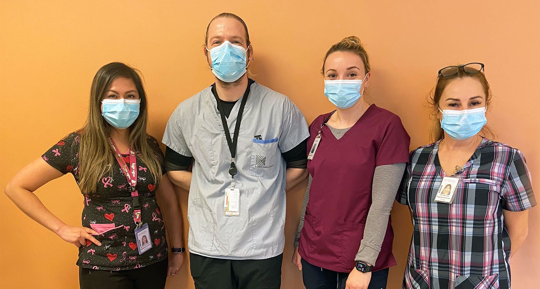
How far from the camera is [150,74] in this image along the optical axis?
2082 mm

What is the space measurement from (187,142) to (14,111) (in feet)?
4.08

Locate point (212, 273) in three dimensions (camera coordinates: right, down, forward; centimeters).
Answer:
(-29, 64, 172)

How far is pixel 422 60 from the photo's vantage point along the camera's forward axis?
1.88 meters

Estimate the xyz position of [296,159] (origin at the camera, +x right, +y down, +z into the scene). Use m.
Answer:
(0.14, 0.08, 1.85)

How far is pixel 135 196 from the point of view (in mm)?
1731

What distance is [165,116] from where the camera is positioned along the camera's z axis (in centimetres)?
210

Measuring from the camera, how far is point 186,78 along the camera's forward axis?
207 centimetres

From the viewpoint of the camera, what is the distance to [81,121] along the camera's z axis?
216 cm

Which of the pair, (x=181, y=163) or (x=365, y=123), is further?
(x=181, y=163)

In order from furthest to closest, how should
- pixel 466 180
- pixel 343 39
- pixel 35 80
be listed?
pixel 35 80
pixel 343 39
pixel 466 180

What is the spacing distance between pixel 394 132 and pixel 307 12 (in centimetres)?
86

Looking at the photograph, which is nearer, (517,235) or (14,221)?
(517,235)

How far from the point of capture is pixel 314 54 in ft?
6.42

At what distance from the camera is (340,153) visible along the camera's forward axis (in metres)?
1.60

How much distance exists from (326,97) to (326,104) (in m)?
0.04

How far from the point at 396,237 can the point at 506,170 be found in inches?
29.3

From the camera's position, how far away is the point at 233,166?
1.70 meters

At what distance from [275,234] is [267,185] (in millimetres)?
250

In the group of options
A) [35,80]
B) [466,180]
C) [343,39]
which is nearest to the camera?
[466,180]

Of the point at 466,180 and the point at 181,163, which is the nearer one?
the point at 466,180

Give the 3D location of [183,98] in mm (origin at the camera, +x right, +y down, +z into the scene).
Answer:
(-521, -276, 2084)

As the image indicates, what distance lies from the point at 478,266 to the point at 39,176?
2.07 meters
